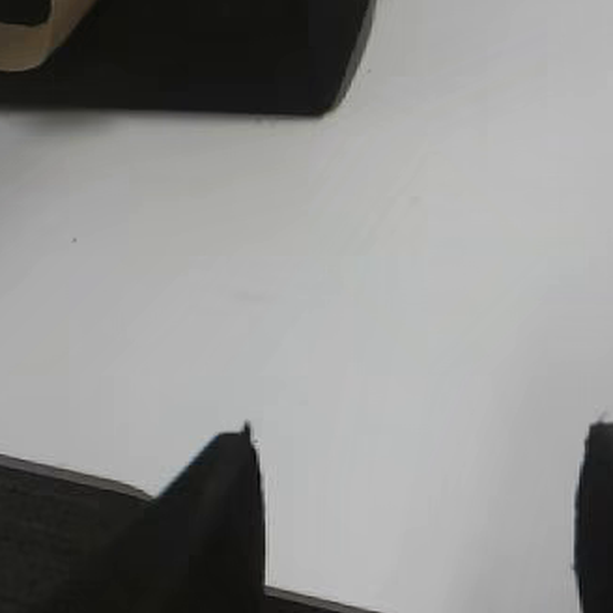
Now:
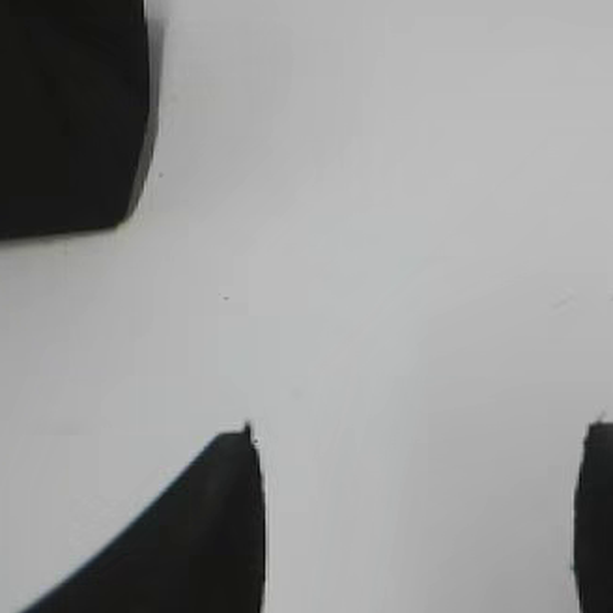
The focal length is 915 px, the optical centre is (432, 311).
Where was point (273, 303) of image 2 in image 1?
[459, 215]
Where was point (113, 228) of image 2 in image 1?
[317, 118]
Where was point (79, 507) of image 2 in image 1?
[254, 374]
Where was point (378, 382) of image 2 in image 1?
[550, 309]
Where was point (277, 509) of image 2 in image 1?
[434, 412]
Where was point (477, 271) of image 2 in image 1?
out of view
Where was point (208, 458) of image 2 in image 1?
on the gripper
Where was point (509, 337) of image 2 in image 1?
out of view
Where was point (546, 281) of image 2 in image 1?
out of view
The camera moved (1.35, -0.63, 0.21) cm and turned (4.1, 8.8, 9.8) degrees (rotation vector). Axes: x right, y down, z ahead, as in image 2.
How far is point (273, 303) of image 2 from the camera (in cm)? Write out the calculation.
In image 1: (459, 215)
Lens distortion: small
With the camera's turn undone = (459, 215) rotated by (-4.1, -8.8, -9.8) degrees = (307, 289)
Parallax in x = 307 - 273 = 34 px
Pixels from centre = 307 - 432 = -125 px
Depth = (focal length × move right - pixels from centre × move ahead) / parallax = (915 × 1.35 - (-125) × 0.21) / 34 = (1235.25 - (-26.25)) / 34 = 1261.5 / 34 = 37.1 cm
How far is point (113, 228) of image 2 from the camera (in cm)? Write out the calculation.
In image 1: (317, 118)
Lens distortion: small
With the camera's turn undone = (317, 118) rotated by (-4.1, -8.8, -9.8) degrees = (146, 215)
Parallax in x = 146 - 113 = 33 px
Pixels from centre = 146 - 432 = -286 px
Depth = (focal length × move right - pixels from centre × move ahead) / parallax = (915 × 1.35 - (-286) × 0.21) / 33 = (1235.25 - (-60.06)) / 33 = 1295.31 / 33 = 39.3 cm
